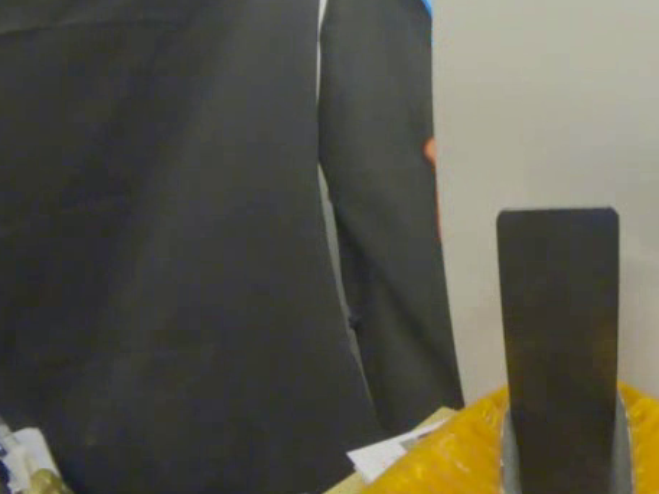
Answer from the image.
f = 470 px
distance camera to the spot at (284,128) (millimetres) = 988
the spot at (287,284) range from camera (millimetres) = 1015
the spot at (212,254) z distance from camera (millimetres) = 947
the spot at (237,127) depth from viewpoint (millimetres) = 945
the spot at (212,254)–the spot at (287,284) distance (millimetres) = 183
